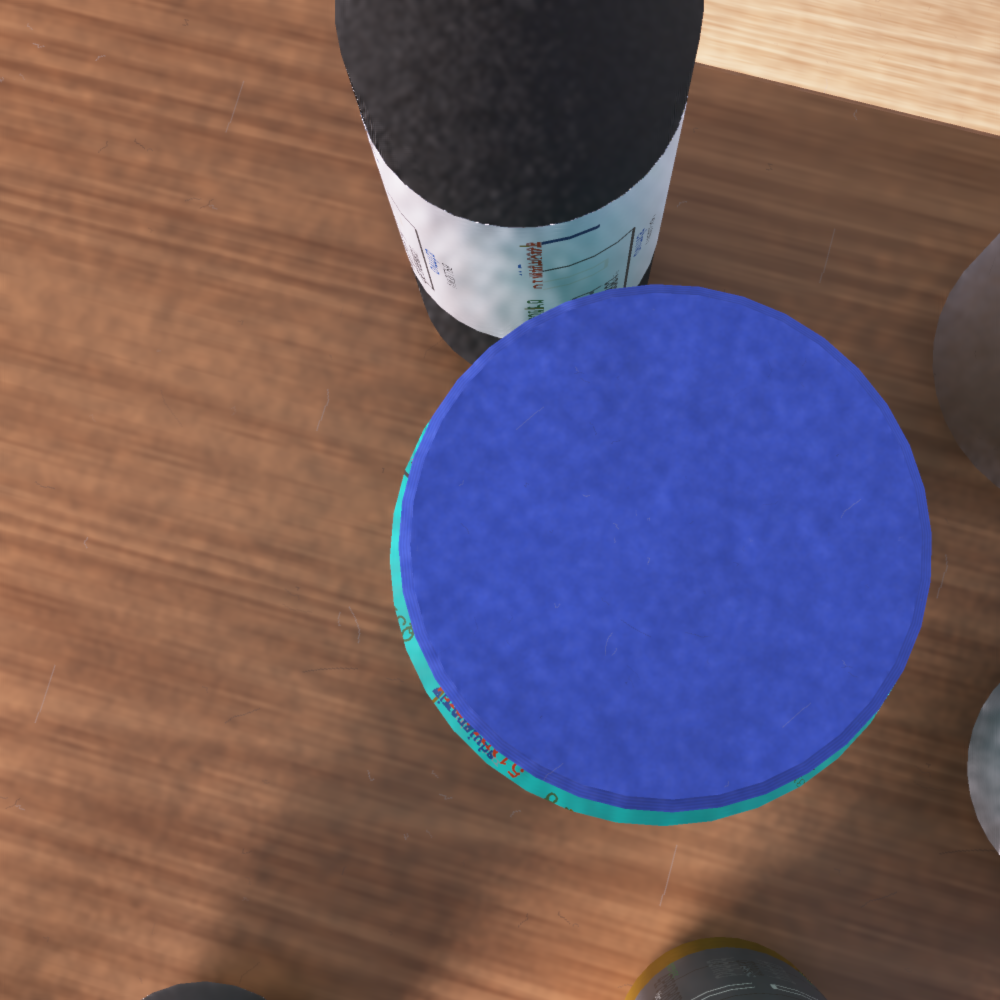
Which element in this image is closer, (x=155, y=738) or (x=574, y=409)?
(x=574, y=409)

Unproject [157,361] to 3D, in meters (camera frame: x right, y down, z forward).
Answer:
(-0.090, -0.036, 0.359)

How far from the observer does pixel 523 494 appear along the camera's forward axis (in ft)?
0.68

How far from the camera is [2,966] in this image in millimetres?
337

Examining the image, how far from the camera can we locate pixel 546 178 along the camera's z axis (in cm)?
21.9

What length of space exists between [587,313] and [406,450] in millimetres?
147

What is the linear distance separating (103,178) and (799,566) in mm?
242

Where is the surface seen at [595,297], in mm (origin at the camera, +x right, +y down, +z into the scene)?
(15, -31, 212)

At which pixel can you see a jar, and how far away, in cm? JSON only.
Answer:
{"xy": [661, 555], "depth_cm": 20.5}

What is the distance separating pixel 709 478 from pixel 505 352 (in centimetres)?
3.7

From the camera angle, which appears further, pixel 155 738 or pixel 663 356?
pixel 155 738

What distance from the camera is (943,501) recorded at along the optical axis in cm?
34.5

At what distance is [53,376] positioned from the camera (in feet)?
1.18

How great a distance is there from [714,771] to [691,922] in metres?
0.15

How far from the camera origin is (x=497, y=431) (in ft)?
0.69

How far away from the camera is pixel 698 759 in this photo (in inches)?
7.88

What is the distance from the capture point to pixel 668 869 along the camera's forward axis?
1.096 ft

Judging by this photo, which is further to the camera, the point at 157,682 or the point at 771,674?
the point at 157,682
